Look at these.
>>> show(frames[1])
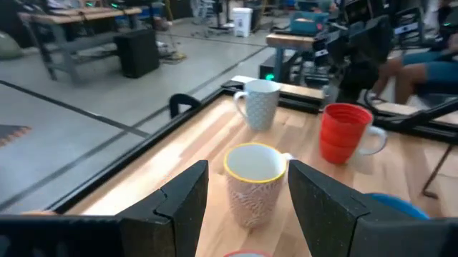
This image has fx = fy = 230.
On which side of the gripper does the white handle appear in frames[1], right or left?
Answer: right
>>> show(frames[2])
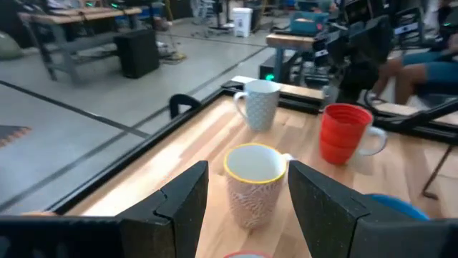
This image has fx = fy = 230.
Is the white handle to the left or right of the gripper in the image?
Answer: right
